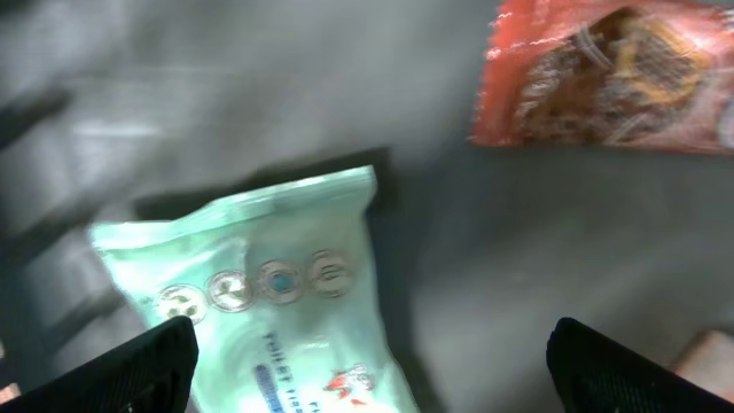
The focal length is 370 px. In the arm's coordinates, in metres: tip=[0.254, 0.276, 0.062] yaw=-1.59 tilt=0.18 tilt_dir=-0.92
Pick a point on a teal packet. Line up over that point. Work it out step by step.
Teal packet: at (258, 265)
Spot straight below the gripper: (356, 291)
Error right in the image ≈ -0.028 m
Error up in the image ≈ 0.010 m
Image right, in the arm's axes = (cos(yaw), sin(yaw)) = (cos(-1.59), sin(-1.59)) = (-0.019, -1.000)
Image up, in the arm's axes = (-sin(yaw), cos(yaw)) = (1.000, -0.019)
Move = error right × image right + error up × image up = -0.028 × (-0.019, -1.000) + 0.010 × (1.000, -0.019) = (0.011, 0.028) m
Goal = tip + move = (0.254, 0.276) + (0.011, 0.028) = (0.265, 0.304) m
Distance to move = √(0.011² + 0.028²) = 0.030 m
Lined up to begin with (within 0.02 m)? 0.030 ≥ 0.02, so no
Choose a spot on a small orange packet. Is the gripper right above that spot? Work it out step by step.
Small orange packet: at (610, 69)
Spot straight below the gripper: (356, 291)
Error right in the image ≈ 0.074 m
Error up in the image ≈ 0.065 m
Image right, in the arm's axes = (cos(yaw), sin(yaw)) = (cos(-1.59), sin(-1.59)) = (-0.019, -1.000)
Image up, in the arm's axes = (-sin(yaw), cos(yaw)) = (1.000, -0.019)
Move = error right × image right + error up × image up = 0.074 × (-0.019, -1.000) + 0.065 × (1.000, -0.019) = (0.064, -0.075) m
Goal = tip + move = (0.254, 0.276) + (0.064, -0.075) = (0.318, 0.201) m
Distance to move = √(0.064² + (-0.075)²) = 0.099 m
Lined up (within 0.02 m)? 0.099 ≥ 0.02, so no
